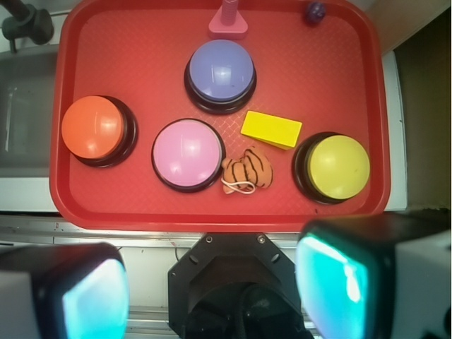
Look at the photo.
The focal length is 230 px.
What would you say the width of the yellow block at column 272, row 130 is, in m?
0.033 metres

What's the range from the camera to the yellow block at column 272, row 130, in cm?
27.9 centimetres

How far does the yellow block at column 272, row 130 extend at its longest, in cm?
6.7 centimetres

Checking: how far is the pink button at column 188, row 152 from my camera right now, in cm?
26.1 centimetres

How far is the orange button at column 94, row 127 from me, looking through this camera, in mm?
268 millimetres

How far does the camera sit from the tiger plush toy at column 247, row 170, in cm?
25.9 centimetres

